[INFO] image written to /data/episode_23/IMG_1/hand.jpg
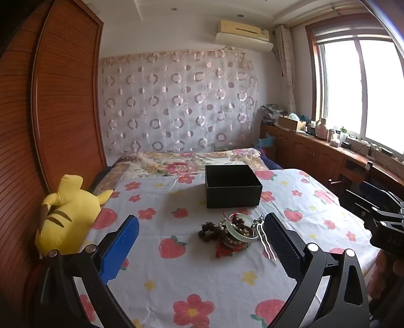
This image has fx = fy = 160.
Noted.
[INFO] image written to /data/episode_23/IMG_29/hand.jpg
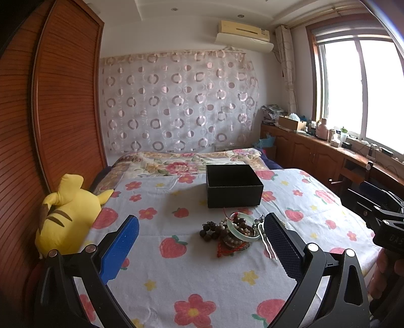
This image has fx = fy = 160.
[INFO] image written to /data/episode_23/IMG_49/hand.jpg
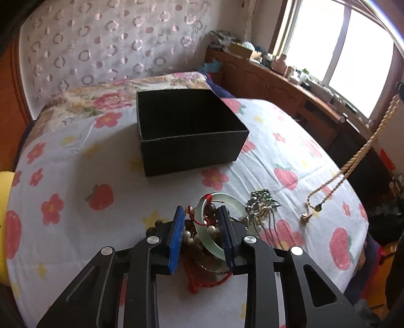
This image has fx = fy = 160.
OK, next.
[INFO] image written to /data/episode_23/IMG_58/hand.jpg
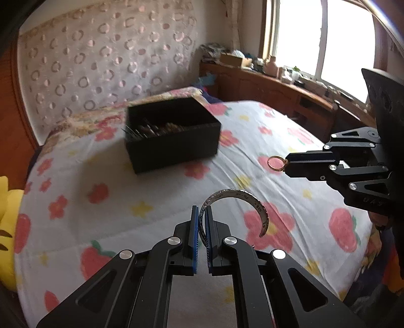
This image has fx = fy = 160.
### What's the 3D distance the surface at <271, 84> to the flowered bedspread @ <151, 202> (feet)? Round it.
5 feet.

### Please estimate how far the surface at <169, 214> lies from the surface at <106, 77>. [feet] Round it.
7 feet.

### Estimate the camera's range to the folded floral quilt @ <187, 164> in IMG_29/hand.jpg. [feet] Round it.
4 feet.

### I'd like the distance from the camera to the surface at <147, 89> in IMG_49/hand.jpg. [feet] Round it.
3 feet.

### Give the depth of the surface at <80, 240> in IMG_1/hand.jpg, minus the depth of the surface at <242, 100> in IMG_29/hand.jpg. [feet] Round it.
-5 feet.

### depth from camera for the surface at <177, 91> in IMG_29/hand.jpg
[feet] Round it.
6 feet.

